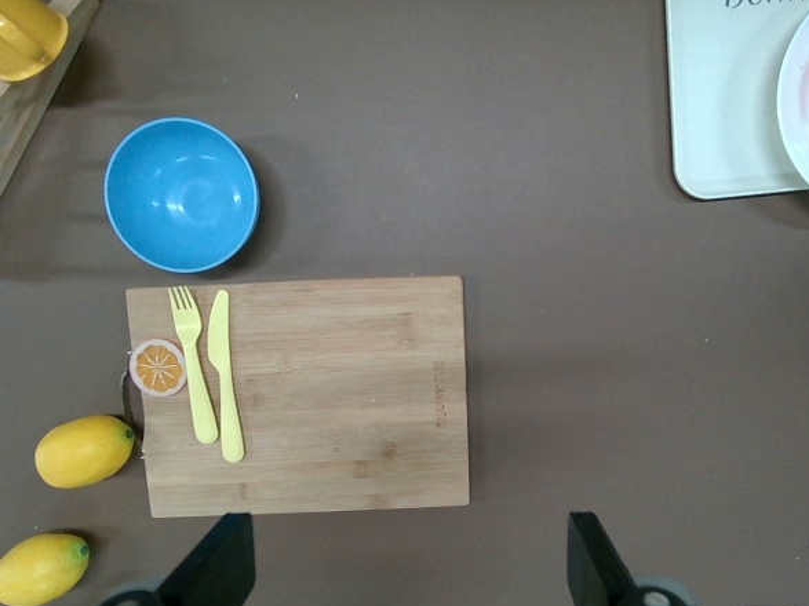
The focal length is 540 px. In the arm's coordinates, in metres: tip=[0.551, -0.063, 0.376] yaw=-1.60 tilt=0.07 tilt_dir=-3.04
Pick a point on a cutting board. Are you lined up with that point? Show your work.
Cutting board: pixel (350, 365)
Going straight down, the gripper lands at: (431, 328)
Error right in the picture ≈ -0.082 m
Error up in the picture ≈ -0.035 m
Picture right, in the arm's axes = (cos(yaw), sin(yaw)) = (cos(-1.60), sin(-1.60)) = (-0.029, -1.000)
Picture up, in the arm's axes = (-sin(yaw), cos(yaw)) = (1.000, -0.029)
Move = error right × picture right + error up × picture up = -0.082 × (-0.029, -1.000) + (-0.035) × (1.000, -0.029) = (-0.033, 0.083) m
Goal = tip + move = (0.551, -0.063) + (-0.033, 0.083) = (0.518, 0.020) m
Length of the move = √((-0.033)² + 0.083²) = 0.089 m
Lined up (within 0.02 m)? 0.089 ≥ 0.02, so no
